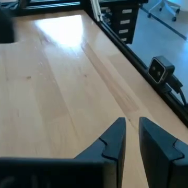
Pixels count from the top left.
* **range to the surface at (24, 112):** 32.3 cm
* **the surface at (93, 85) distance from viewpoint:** 37.6 cm
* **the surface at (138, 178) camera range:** 24.2 cm
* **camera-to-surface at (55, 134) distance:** 29.2 cm
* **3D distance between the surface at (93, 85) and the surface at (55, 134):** 13.6 cm
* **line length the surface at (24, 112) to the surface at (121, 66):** 24.5 cm
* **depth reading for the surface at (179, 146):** 6.3 cm
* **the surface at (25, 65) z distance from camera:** 41.9 cm
